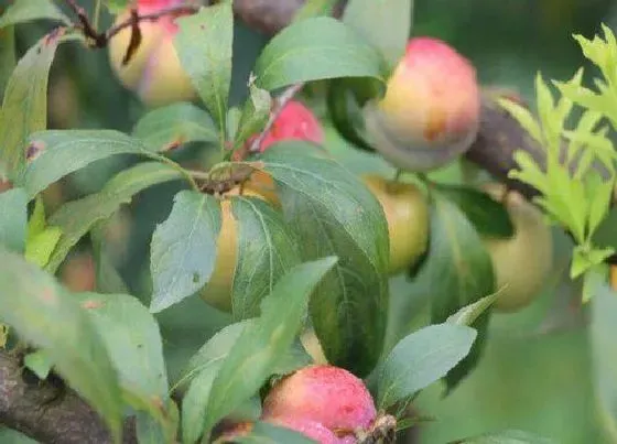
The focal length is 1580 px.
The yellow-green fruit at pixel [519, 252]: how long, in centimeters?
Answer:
About 4.4 centimeters.
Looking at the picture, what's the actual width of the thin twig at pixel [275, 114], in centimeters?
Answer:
It's about 0.3 centimeters across.
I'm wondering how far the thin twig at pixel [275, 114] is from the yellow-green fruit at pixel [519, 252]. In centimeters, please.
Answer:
~11.7 centimeters
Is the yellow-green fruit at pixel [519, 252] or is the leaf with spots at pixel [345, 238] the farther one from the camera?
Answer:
The yellow-green fruit is the farther one.
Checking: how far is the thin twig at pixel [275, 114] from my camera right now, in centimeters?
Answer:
Maybe 53.9 centimeters.
